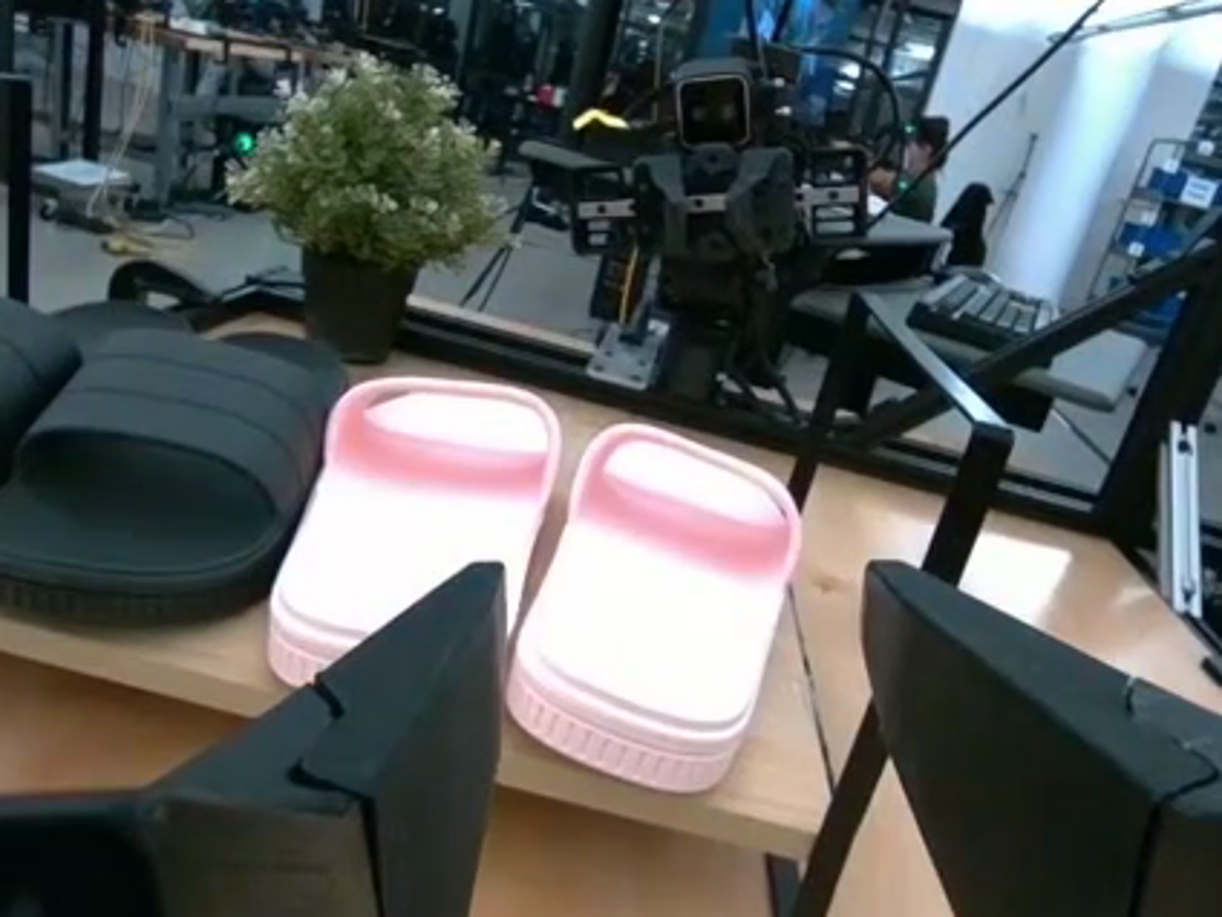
[INFO] true width of the black slide at (x=136, y=526): 0.092 meters
[INFO] the black slide at (x=136, y=526) z-depth: 0.313 meters
